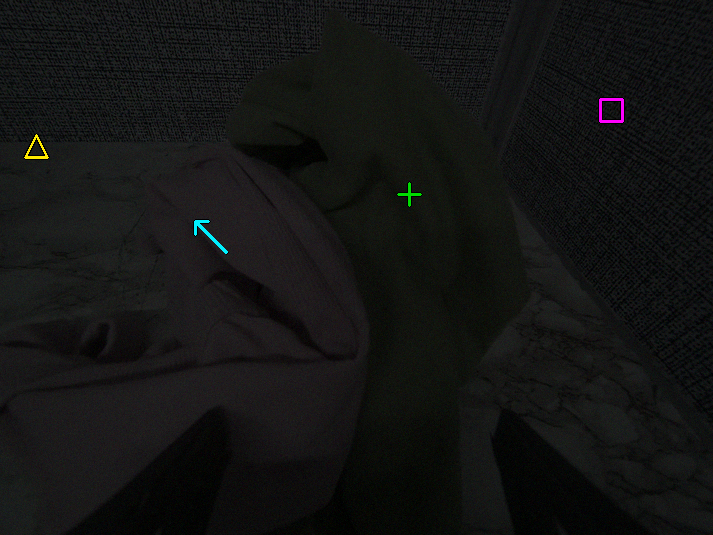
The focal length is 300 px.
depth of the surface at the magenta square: 28.0 centimetres
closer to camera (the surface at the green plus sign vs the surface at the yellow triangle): The surface at the green plus sign
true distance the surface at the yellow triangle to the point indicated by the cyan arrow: 40.6 centimetres
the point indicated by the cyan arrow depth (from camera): 11.7 centimetres
